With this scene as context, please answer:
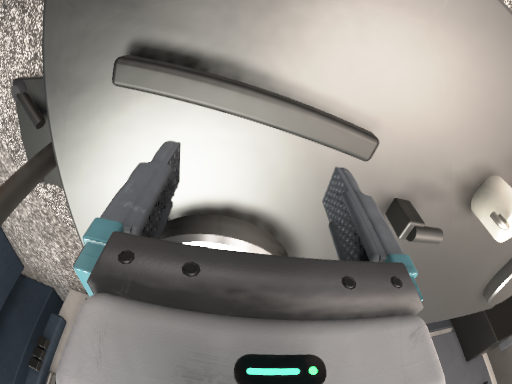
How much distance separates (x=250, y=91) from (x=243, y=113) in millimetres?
24

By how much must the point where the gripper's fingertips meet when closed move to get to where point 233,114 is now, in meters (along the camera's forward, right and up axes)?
(0.101, -0.024, 0.070)

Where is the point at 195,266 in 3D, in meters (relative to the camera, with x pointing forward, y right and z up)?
(0.060, -0.015, -0.019)

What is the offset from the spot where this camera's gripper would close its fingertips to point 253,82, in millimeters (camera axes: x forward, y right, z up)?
(106, -3, 110)

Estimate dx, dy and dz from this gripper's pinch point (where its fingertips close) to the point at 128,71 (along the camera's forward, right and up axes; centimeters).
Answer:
(6.5, -13.4, 11.5)

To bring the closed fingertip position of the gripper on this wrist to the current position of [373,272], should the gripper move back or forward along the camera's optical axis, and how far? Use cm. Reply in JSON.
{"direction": "back", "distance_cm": 8.5}

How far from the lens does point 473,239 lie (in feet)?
1.402

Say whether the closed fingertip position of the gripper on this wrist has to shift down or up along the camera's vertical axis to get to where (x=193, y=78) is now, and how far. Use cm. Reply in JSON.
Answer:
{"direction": "up", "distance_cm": 10.2}

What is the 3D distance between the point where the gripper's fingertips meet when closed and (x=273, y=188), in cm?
19.2

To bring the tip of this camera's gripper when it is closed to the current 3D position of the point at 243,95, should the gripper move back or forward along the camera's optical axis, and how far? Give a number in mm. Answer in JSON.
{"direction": "forward", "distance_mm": 86}

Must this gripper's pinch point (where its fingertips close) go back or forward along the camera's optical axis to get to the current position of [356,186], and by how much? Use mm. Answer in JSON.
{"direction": "back", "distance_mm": 20}

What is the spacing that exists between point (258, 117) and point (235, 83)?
43 millimetres

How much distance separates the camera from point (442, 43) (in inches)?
8.35

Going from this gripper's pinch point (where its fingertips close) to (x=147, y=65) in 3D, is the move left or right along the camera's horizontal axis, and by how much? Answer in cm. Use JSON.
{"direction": "left", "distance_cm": 11.2}

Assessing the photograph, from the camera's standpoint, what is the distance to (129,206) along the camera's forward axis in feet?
0.284

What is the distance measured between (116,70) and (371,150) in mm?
303

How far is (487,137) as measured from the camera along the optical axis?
28.1 centimetres

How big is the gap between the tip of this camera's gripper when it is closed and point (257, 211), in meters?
0.218

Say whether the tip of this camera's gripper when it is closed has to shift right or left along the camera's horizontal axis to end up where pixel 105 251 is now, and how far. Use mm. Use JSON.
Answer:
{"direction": "left", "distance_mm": 41}

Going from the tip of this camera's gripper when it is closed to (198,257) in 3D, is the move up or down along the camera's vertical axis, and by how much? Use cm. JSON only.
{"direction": "down", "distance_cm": 2.9}
